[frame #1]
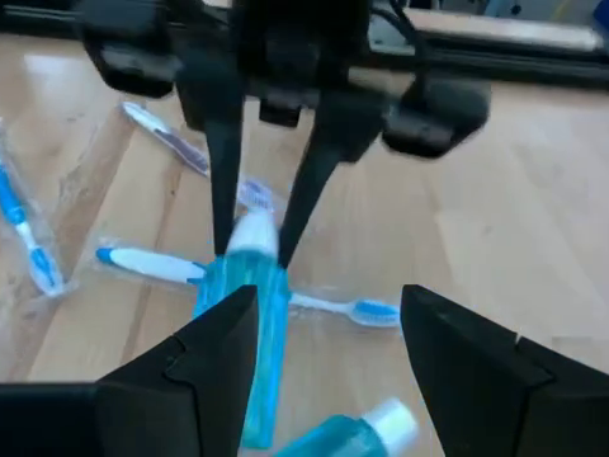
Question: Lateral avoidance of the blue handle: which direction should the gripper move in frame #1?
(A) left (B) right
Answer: (B) right

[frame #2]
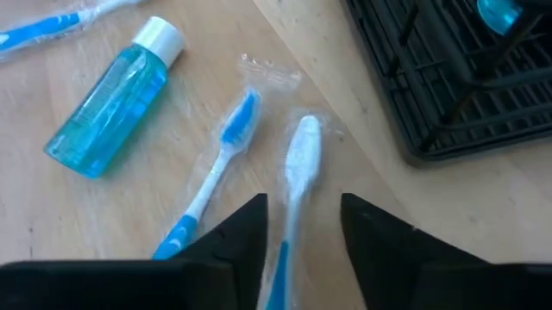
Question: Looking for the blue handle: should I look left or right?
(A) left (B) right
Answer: (A) left

